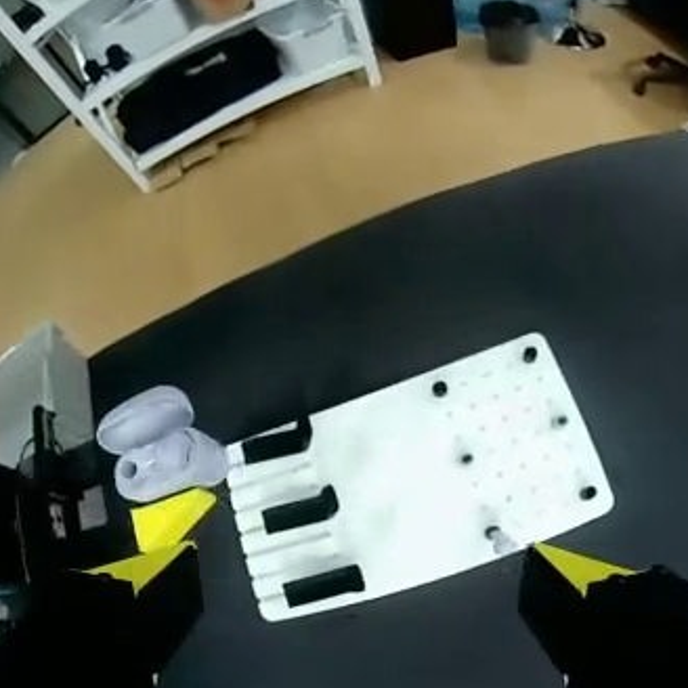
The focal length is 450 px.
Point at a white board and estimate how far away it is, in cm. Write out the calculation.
Position in the image: (454, 443)
Endpoints: (376, 391), (446, 576)
Size in the image = √((446 − 376)² + (576 − 391)²) = 198 px
Physical size ≈ 16.0 cm
Distance = focal length × physical size / size in the image = 450 × 16.0 / 198 = 36.4 cm
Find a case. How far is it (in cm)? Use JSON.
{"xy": [160, 443], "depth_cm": 17.7}
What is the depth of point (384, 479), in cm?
34.8
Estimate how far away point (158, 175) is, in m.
1.66
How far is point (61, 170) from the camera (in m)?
2.04
